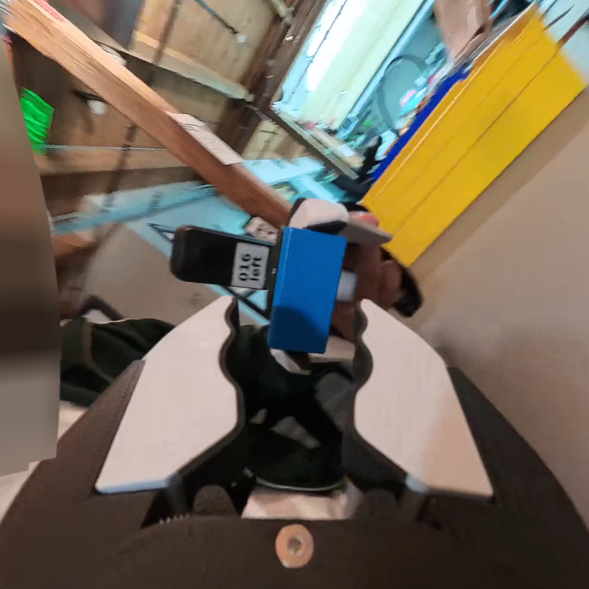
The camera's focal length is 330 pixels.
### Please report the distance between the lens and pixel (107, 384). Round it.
The depth is 14 inches.

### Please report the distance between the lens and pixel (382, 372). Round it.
The depth is 3 inches.

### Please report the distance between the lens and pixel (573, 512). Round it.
The depth is 2 inches.

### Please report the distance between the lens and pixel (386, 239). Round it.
The depth is 8 inches.

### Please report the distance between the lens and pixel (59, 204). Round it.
The depth is 153 inches.

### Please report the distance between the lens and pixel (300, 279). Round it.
The depth is 6 inches.

